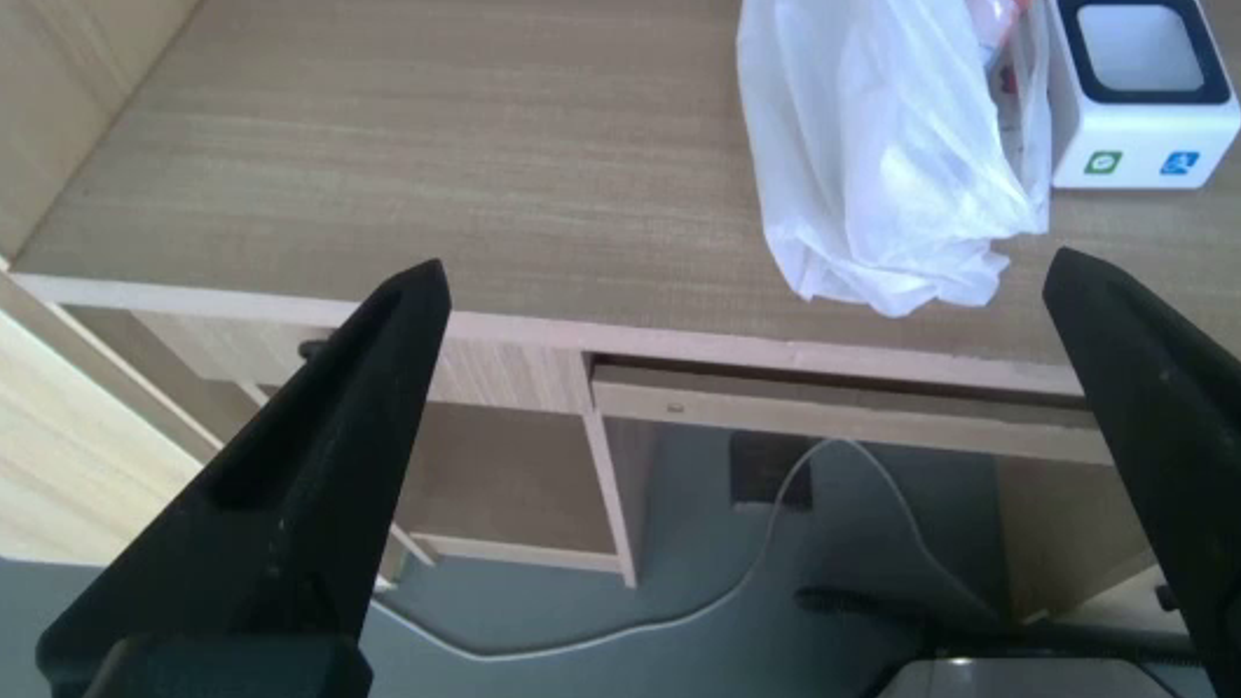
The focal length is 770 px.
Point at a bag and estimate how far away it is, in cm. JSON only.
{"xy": [883, 115], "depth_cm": 33.3}
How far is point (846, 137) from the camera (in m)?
0.355
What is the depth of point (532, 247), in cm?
41.9
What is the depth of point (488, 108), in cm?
47.9
